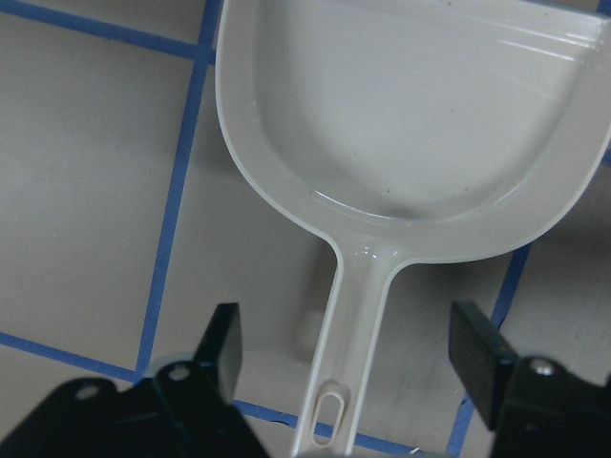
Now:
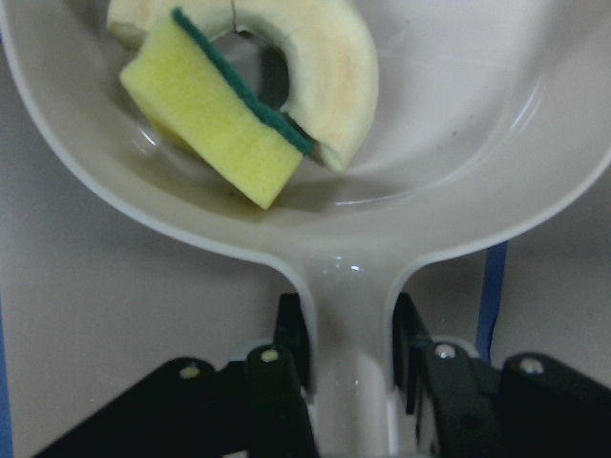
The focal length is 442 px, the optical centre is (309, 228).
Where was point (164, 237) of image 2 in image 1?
[289, 226]
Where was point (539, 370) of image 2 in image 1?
on the gripper
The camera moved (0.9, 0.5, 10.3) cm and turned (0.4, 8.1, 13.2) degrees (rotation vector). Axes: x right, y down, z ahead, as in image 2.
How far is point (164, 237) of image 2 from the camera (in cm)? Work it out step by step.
Same point in image 1: (289, 226)
Lens distortion: small
Without the rotation = (289, 226) rotated by (-0.4, -8.1, -13.2) degrees = (227, 241)
Parallax in x = 227 − 164 = 63 px
Pixels from centre = 227 − 309 = -82 px
Depth = (focal length × move right − pixels from centre × move ahead) ÷ parallax = (442 × 0.9 − (-82) × 10.3) ÷ 63 = (397.8 − (-844.6)) ÷ 63 = 1242.4 ÷ 63 = 19.7 cm
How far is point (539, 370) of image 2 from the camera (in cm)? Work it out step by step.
Same point in image 1: it moves with the camera, so can't triangulate
Depth by eye ≈ 9.9 cm
